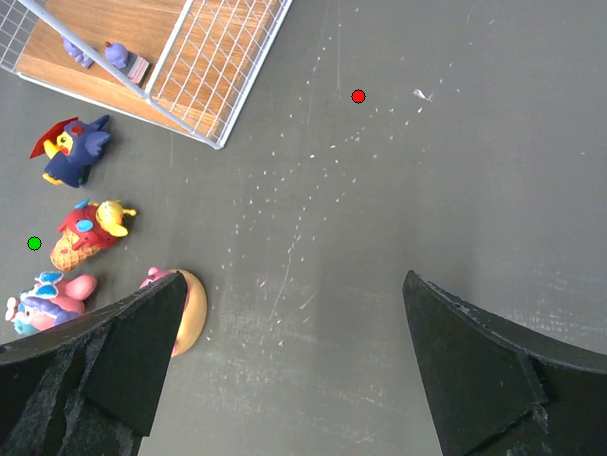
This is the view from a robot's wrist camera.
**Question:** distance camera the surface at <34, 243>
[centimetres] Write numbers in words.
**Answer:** Thirty-five centimetres

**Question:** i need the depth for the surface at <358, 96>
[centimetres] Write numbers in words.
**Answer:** Twenty-six centimetres

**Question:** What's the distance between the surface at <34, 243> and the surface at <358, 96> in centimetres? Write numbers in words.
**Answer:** Thirty-three centimetres

